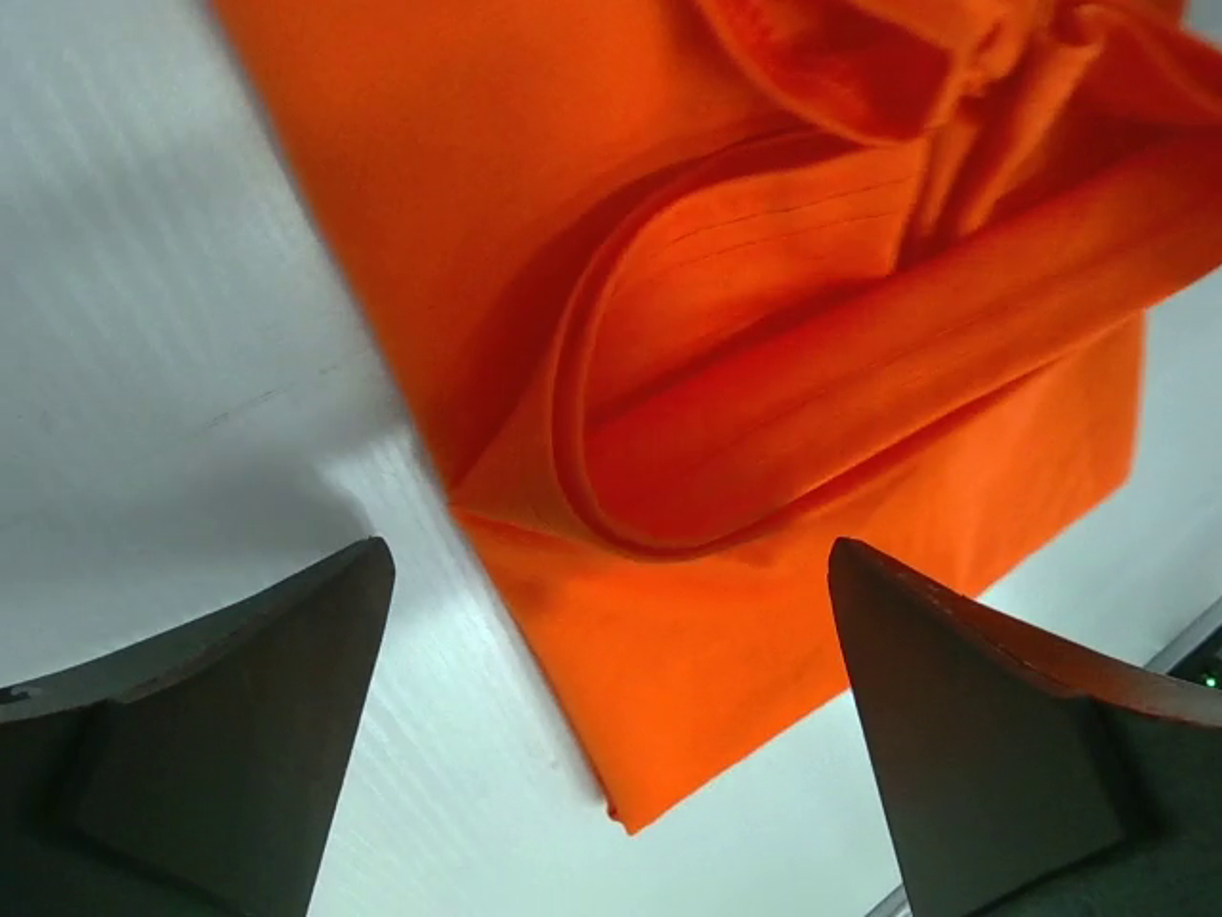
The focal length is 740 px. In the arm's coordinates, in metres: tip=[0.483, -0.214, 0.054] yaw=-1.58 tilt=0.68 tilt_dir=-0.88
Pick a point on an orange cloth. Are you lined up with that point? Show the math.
Orange cloth: pixel (732, 285)
Where the gripper would land if it went straight down: (538, 524)
Gap right in the picture: about 0.047 m
Gap up in the picture: about 0.048 m
Picture right, in the arm's axes = (cos(yaw), sin(yaw)) = (cos(-1.58), sin(-1.58)) = (-0.009, -1.000)
Picture up, in the arm's axes = (-sin(yaw), cos(yaw)) = (1.000, -0.009)
Move = gap right * picture right + gap up * picture up = 0.047 * (-0.009, -1.000) + 0.048 * (1.000, -0.009) = (0.048, -0.047) m
Target = tip + move = (0.483, -0.214) + (0.048, -0.047) = (0.531, -0.261) m
Length of the move = sqrt(0.048^2 + (-0.047)^2) = 0.067 m
Lined up (within 0.02 m)? 0.067 >= 0.02, so no
